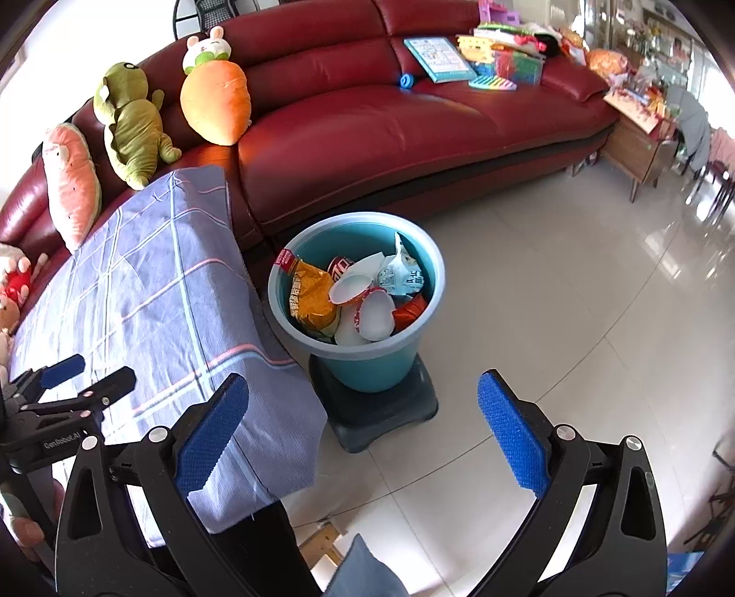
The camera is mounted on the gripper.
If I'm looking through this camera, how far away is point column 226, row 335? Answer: 26.6 cm
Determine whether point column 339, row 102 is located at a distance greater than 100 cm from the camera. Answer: no
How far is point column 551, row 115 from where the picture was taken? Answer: 71.3 cm
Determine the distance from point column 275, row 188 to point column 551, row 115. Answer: 100.4 cm
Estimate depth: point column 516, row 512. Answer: 46.7 cm
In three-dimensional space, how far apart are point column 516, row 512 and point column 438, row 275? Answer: 64.3 cm
